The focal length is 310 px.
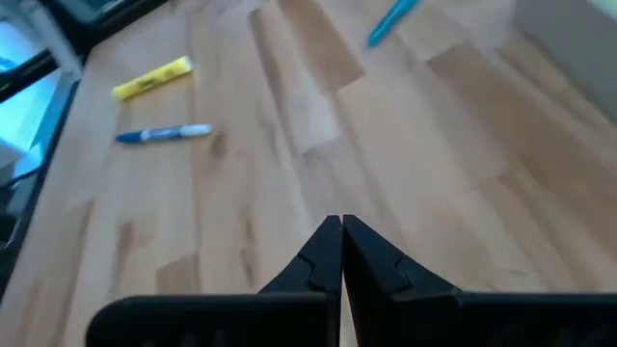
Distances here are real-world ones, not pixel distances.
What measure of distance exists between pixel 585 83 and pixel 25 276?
1.597 ft

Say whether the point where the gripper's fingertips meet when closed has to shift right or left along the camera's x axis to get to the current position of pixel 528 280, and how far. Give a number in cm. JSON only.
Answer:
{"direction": "right", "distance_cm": 9.5}

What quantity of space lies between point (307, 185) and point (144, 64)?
0.387m

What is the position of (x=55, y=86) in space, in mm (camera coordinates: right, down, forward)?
(-471, -161, 565)

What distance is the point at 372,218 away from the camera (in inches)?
7.87

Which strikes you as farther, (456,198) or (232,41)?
(232,41)

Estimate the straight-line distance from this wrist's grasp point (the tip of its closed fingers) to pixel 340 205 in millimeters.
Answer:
105

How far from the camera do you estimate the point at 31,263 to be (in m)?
0.312

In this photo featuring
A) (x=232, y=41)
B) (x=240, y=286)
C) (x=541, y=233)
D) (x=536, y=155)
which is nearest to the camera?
(x=541, y=233)

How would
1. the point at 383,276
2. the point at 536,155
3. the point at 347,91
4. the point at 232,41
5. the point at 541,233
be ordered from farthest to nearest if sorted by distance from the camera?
the point at 232,41 > the point at 347,91 > the point at 536,155 > the point at 541,233 > the point at 383,276

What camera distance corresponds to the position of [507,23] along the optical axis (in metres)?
0.244

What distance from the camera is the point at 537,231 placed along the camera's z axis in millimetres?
161

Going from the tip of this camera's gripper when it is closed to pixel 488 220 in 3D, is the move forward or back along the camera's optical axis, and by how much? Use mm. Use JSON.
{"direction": "forward", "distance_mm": 64}

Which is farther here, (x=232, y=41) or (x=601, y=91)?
(x=232, y=41)

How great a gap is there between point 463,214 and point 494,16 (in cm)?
18.0

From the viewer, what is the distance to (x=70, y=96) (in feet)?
1.679

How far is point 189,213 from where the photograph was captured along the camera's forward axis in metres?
0.264

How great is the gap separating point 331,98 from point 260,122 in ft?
0.229

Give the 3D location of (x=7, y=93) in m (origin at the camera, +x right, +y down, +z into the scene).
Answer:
(-0.611, -0.160, 0.618)

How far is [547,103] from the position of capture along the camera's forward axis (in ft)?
0.646

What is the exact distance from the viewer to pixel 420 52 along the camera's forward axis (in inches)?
10.37

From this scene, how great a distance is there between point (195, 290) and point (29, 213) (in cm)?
27.9

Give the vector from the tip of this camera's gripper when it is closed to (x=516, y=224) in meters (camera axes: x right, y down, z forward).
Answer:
(0.099, 0.008, 0.058)

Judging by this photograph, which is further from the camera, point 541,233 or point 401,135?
point 401,135

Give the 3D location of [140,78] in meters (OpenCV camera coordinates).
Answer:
(-0.226, -0.125, 0.406)

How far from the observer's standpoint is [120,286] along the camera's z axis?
25.0 cm

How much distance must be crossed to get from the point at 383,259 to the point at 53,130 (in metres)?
0.565
